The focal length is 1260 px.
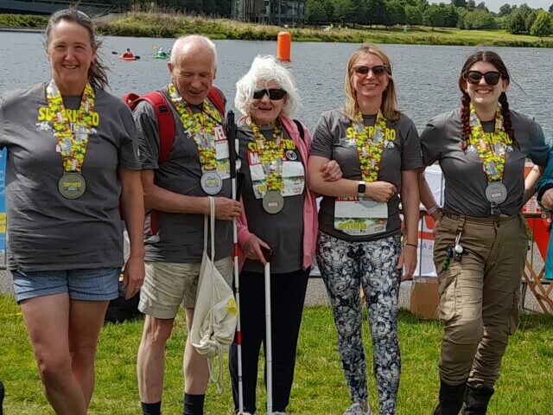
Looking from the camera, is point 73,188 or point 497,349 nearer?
point 73,188

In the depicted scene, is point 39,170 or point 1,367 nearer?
point 39,170

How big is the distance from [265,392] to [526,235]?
133 centimetres

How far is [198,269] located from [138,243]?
0.44 m

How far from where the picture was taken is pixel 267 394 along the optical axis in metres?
4.88

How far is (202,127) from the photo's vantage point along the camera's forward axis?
4580 mm

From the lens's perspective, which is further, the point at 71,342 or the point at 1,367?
the point at 1,367

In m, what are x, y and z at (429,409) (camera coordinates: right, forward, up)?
(0.67, 5.53, -0.89)

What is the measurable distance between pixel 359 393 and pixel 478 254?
72 centimetres

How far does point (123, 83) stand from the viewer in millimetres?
41445

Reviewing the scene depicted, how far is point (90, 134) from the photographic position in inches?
163

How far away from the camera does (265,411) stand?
521cm

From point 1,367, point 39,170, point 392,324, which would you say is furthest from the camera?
point 1,367

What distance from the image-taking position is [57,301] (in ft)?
13.8

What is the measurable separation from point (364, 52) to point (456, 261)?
0.86m

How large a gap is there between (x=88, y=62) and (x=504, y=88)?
160cm

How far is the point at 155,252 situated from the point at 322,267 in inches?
25.3

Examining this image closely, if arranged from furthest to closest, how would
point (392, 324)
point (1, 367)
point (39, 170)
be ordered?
point (1, 367) → point (392, 324) → point (39, 170)

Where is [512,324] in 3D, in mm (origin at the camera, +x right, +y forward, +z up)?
(935, 4939, -465)

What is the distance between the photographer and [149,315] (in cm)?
475

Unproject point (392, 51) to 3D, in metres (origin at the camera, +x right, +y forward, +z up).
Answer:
(7.23, 78.32, 9.72)

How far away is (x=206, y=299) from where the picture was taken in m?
4.59

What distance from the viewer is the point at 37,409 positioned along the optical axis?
550 cm
